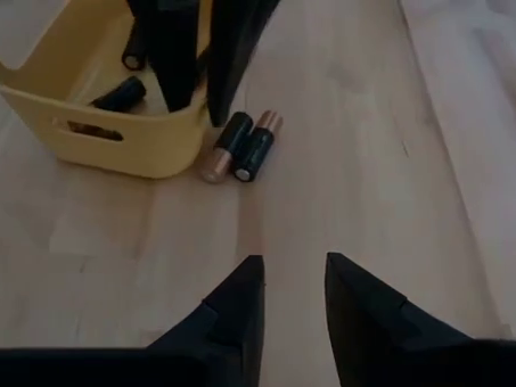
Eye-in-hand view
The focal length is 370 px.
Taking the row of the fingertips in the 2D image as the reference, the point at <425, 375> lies below it.
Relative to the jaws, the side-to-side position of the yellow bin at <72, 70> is 12.1 cm to the left.
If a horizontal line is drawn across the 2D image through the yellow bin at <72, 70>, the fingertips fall below it.
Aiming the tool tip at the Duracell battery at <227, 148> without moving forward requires 2.4 cm to the left and 1.2 cm up.
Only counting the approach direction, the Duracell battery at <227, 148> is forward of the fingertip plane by 11.1 cm.
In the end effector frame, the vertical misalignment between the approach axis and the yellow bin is 5.4 cm up.
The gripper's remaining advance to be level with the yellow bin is 14.6 cm.
